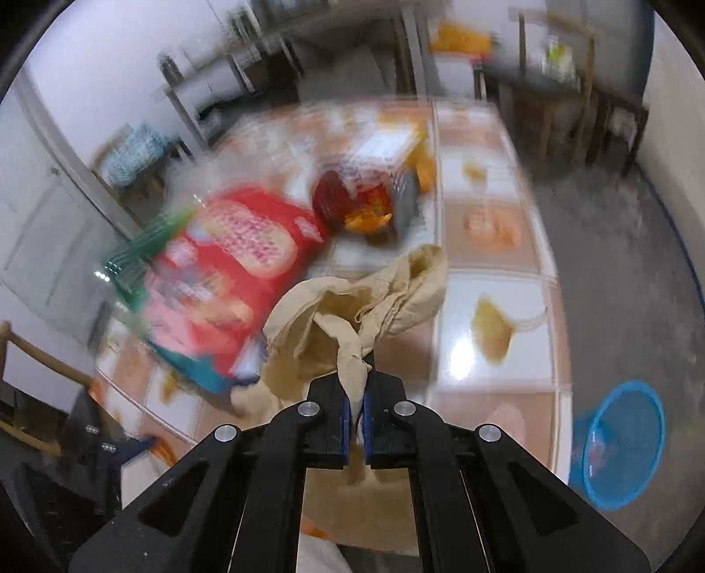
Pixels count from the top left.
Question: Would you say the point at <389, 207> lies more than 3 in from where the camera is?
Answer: yes

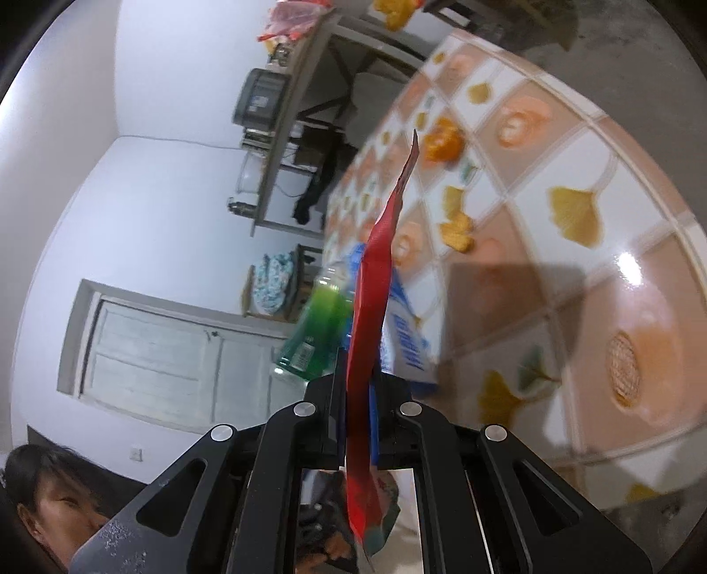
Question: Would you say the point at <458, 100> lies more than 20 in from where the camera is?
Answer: no

